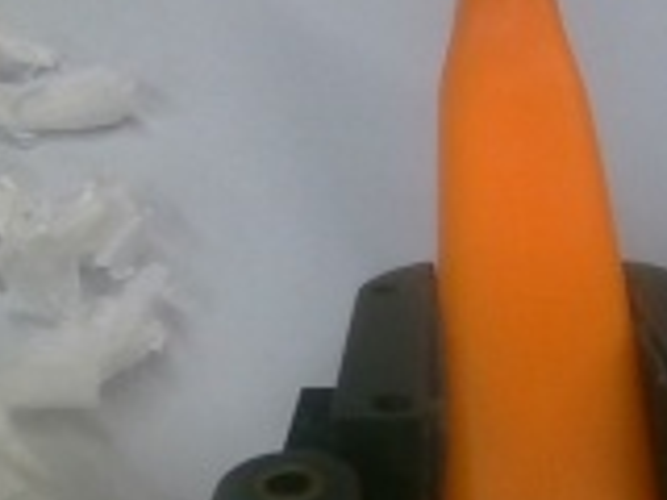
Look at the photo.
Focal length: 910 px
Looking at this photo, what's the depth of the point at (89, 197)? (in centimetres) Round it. Approximately 21 cm.
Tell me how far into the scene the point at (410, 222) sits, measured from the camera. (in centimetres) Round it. Approximately 20 cm.
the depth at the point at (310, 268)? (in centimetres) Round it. Approximately 20 cm.
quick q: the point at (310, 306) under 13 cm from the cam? No.
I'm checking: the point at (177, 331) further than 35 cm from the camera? No.
